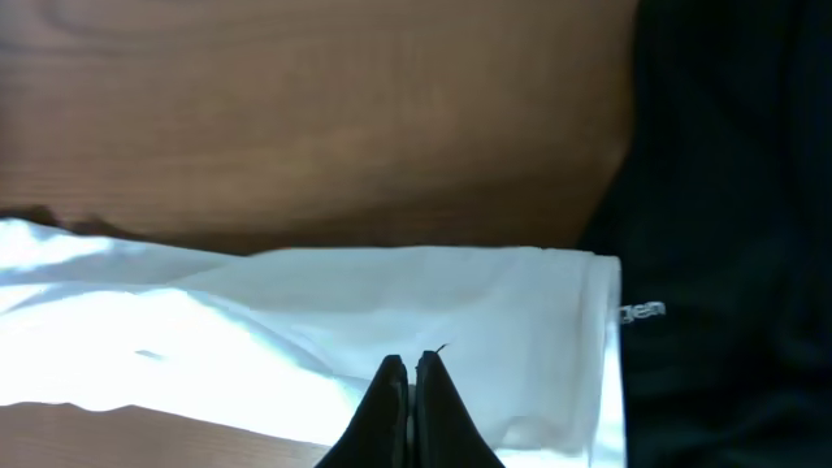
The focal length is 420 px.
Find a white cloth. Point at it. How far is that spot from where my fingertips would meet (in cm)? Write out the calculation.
Where the fingertips would meet: at (411, 387), depth ~ 9.5 cm
White cloth: at (241, 342), depth ~ 23.4 cm
Ahead = object depth - fingertip depth = 23.4 - 9.5 = 13.9 cm
Right of the fingertips ~ -9.5 cm
Down from the fingertips ~ 2.7 cm
Straight-line distance = sqrt(ahead**2 + right**2 + down**2) = sqrt(13.9**2 + (-9.5)**2 + 2.7**2) = 17.1 cm
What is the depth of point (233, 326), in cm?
23.3
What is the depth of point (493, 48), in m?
0.212
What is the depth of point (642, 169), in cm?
18.9
